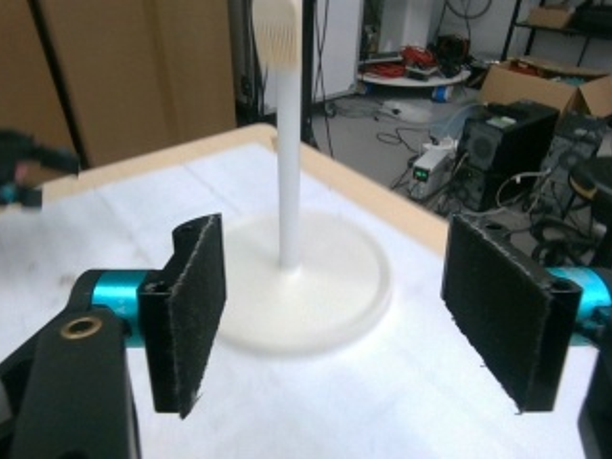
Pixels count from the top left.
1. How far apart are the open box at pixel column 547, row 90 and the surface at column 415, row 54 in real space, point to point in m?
~0.94 meters
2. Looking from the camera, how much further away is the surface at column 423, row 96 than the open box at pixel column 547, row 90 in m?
~0.72 meters
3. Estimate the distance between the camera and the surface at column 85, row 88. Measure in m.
~1.68 meters
